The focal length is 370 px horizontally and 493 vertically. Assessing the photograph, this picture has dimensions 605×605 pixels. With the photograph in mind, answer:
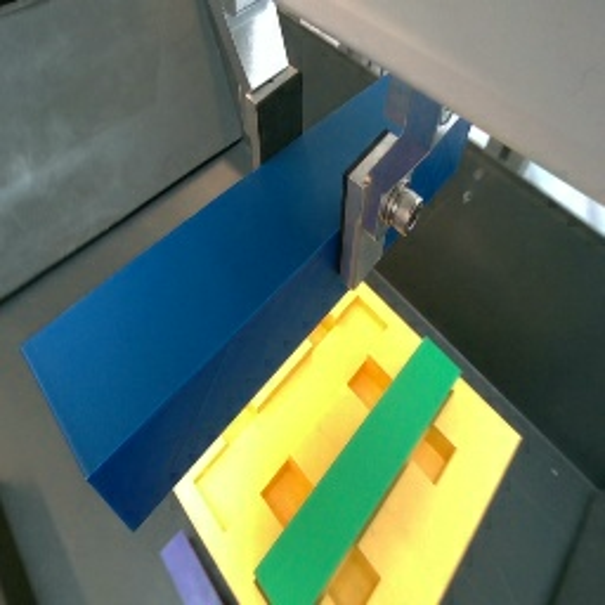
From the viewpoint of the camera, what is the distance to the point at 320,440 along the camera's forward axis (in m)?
0.305

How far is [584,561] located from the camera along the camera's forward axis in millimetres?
307

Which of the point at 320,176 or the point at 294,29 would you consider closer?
the point at 320,176

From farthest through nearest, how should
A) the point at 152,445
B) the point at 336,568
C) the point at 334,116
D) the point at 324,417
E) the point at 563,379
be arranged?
the point at 563,379 → the point at 324,417 → the point at 336,568 → the point at 334,116 → the point at 152,445

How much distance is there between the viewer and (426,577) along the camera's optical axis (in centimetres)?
26.2

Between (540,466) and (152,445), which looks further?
(540,466)

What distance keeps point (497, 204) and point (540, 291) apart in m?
0.071

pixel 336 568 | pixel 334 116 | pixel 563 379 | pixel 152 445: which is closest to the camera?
pixel 152 445

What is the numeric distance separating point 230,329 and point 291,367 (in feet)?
0.751

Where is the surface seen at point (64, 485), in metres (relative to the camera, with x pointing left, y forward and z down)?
(0.210, 0.332, 0.125)

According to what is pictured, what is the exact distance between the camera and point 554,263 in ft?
1.037

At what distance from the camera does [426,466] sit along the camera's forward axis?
32.3cm

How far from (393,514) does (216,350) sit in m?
0.230

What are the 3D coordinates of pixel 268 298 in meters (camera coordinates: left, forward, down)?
(0.009, 0.117, -0.001)

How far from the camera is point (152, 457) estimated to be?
105 mm

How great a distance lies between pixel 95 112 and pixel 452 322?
1.534 ft

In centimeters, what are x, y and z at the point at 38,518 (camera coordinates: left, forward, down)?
(22.5, 31.9, 14.2)

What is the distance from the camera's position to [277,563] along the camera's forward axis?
0.786 ft

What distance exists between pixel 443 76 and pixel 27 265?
0.489 meters

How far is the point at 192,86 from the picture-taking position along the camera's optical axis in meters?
0.516

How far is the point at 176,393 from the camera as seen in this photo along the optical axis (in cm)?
10.0

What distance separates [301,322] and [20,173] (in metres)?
0.436

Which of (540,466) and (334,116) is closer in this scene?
(334,116)
